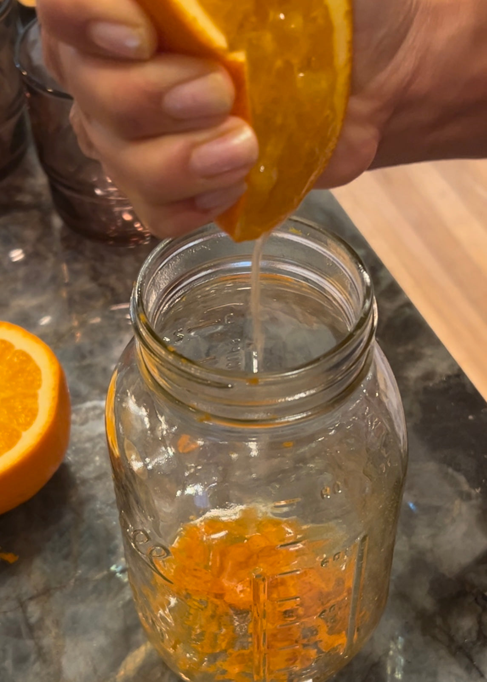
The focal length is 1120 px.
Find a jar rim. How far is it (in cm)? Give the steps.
Position in the image: (240, 376)
Opposite edges: (132, 323), (374, 312)
Span in the image = sqrt((374 - 132)^2 + (323 - 312)^2) = 242 px
Real span ≈ 6.8 cm
Distance = focal length * real span / span in the image = 1120 * 6.8 / 242 = 31.5 cm
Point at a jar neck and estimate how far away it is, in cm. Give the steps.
Position in the image: (247, 386)
Opposite edges: (135, 331), (374, 319)
Span in the image = sqrt((374 - 135)^2 + (331 - 319)^2) = 239 px
Real span ≈ 7.0 cm
Distance = focal length * real span / span in the image = 1120 * 7.0 / 239 = 32.8 cm
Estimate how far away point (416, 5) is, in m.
0.371
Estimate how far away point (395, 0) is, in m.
0.361
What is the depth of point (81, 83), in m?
0.299
